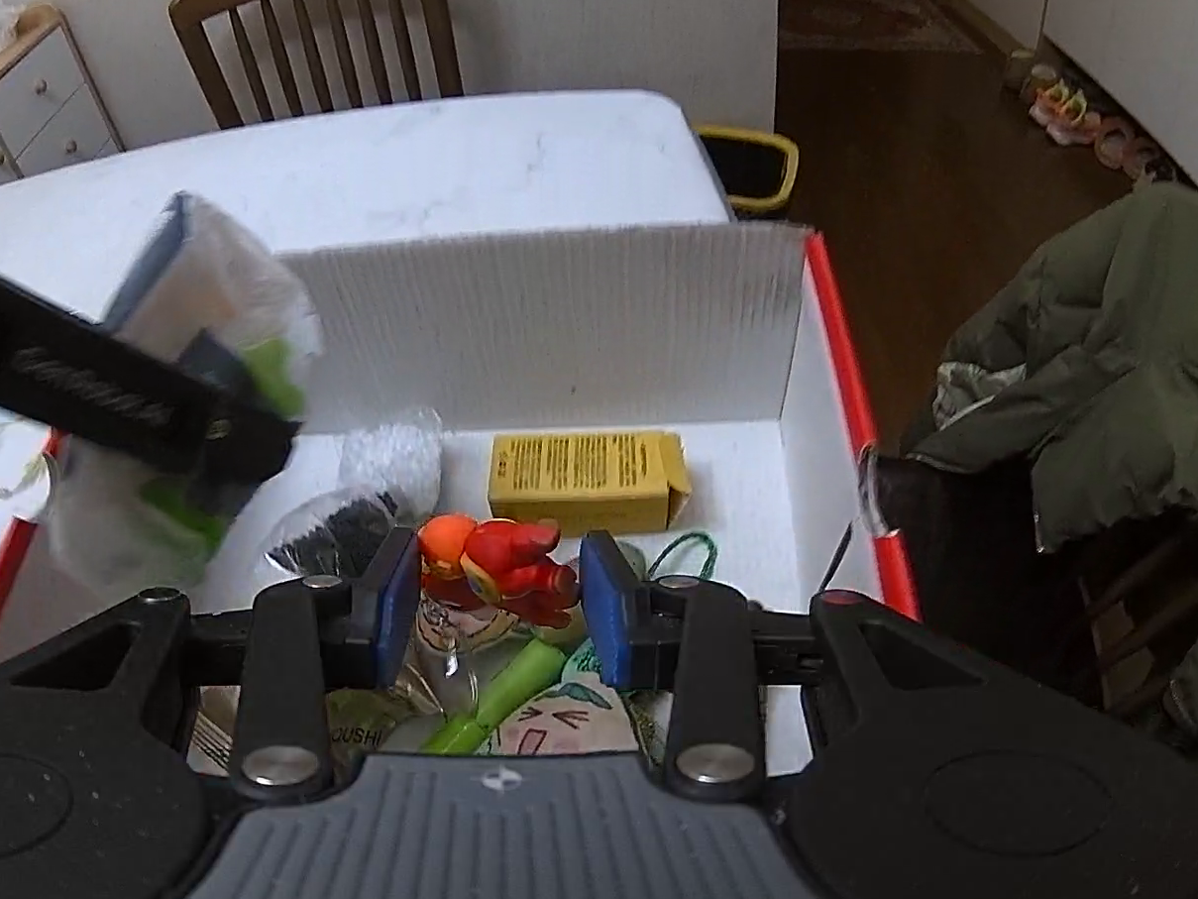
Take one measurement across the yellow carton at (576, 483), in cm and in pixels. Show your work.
Real span ≈ 7.9 cm
Edges: (487, 487), (690, 480)
Apparent span = √((690 - 487)² + (487 - 480)²) = 203 px
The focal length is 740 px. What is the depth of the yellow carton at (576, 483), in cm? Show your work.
Depth = focal length · real span / apparent span = 740 · 7.9 / 203 = 28.8 cm
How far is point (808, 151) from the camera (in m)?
1.73
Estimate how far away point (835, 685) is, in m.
0.07
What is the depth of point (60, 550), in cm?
14.6
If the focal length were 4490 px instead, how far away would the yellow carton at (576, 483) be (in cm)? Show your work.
Depth = focal length · real span / apparent span = 4490 · 7.9 / 203 = 174.7 cm
